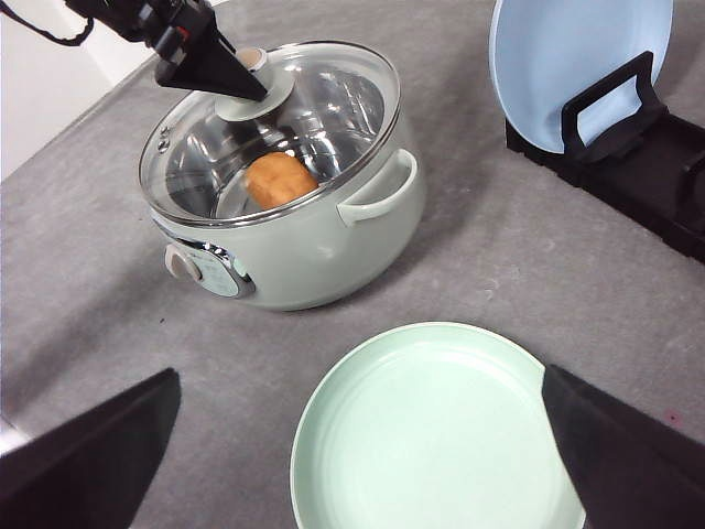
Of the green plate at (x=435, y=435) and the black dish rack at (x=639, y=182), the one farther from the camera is the black dish rack.
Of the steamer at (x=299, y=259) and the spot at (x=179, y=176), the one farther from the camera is the spot at (x=179, y=176).
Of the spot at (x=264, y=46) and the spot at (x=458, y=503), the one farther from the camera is the spot at (x=264, y=46).
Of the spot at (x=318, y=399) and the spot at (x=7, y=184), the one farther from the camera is the spot at (x=7, y=184).
